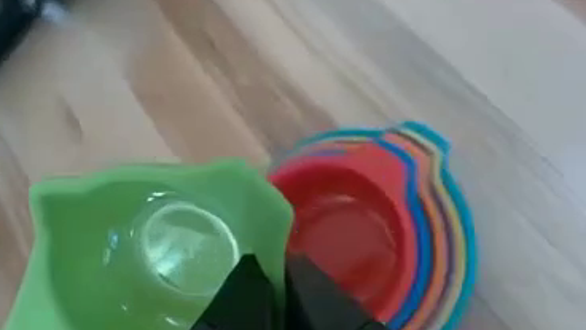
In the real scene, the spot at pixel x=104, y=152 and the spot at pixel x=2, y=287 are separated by 12.3 centimetres, point to point.
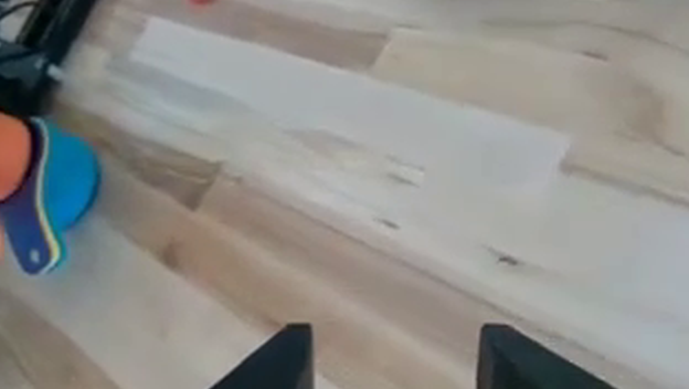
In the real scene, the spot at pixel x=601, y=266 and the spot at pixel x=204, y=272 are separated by 26.2 centimetres, point to point.
